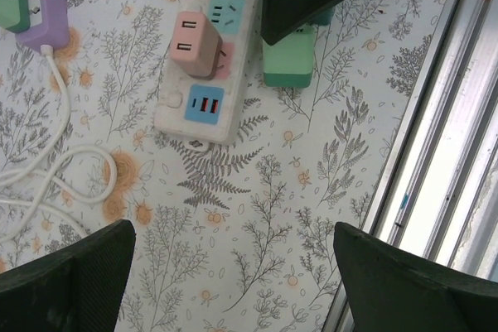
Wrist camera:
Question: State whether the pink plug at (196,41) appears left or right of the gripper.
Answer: Left

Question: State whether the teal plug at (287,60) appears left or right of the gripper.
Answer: Right

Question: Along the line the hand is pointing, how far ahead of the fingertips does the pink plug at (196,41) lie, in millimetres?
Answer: Approximately 169 millimetres

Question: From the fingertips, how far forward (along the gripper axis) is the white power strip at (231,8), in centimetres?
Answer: Approximately 23.2 centimetres

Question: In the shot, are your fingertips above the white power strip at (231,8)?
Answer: No

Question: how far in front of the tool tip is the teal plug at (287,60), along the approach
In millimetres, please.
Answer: Approximately 184 millimetres

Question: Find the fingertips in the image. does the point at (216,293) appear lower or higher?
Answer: Lower

